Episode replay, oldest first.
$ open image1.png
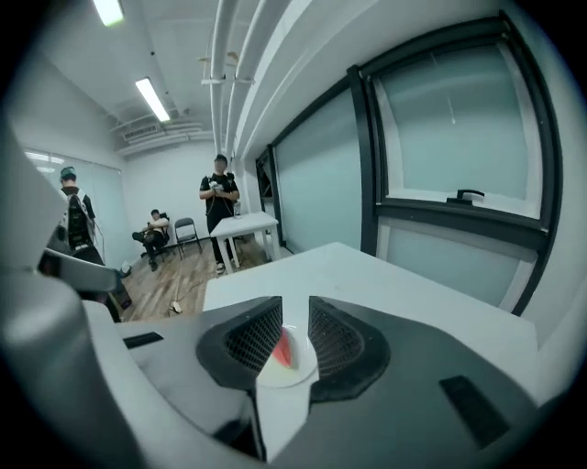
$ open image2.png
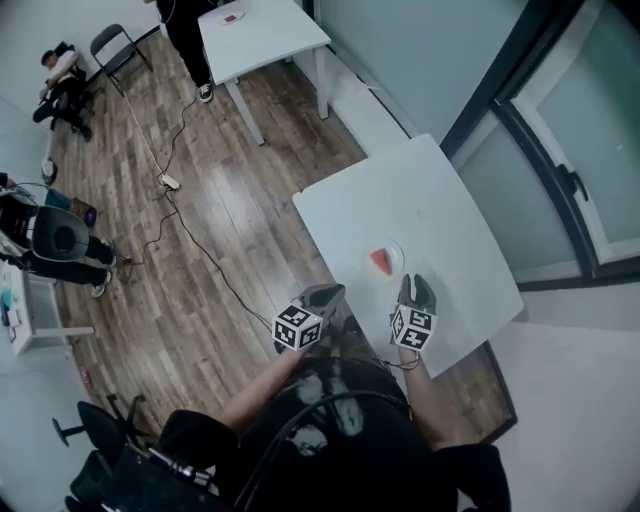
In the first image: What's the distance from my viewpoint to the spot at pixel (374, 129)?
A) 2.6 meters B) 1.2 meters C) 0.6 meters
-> C) 0.6 meters
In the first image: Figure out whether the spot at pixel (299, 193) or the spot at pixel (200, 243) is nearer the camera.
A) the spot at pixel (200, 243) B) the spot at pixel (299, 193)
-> B) the spot at pixel (299, 193)
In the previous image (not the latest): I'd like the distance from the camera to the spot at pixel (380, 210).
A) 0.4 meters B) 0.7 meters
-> B) 0.7 meters
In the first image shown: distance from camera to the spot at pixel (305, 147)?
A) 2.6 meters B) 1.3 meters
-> B) 1.3 meters
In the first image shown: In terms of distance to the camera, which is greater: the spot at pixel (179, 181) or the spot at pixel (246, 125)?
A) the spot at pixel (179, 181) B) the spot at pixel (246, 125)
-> A) the spot at pixel (179, 181)
